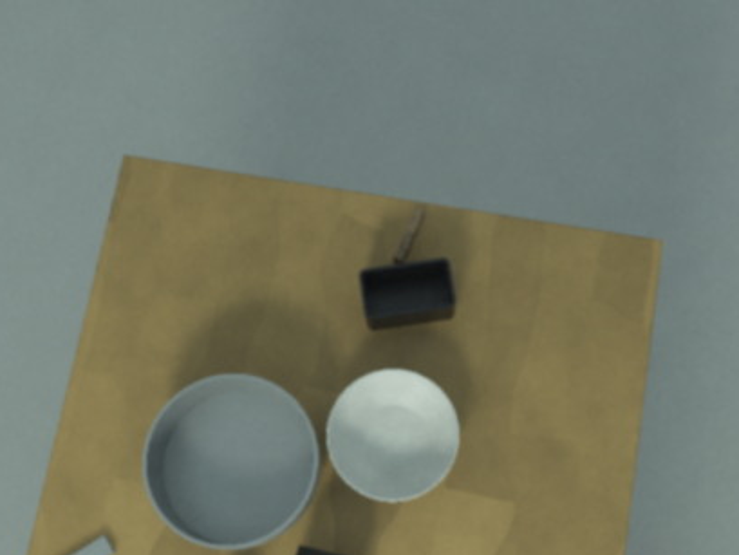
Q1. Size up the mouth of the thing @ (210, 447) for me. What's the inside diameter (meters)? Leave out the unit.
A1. 0.141

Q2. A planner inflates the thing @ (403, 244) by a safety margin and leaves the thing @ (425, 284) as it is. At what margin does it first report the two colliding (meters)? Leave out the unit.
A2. 0.010

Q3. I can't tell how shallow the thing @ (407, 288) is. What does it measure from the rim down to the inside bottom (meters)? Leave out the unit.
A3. 0.044

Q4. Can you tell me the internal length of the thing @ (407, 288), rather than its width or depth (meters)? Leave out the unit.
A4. 0.075

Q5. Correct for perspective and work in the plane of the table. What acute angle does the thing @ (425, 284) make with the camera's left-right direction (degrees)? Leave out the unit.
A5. 8

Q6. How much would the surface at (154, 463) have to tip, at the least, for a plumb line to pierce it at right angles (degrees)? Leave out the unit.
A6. 86

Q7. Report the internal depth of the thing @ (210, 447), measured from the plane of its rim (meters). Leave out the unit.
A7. 0.054

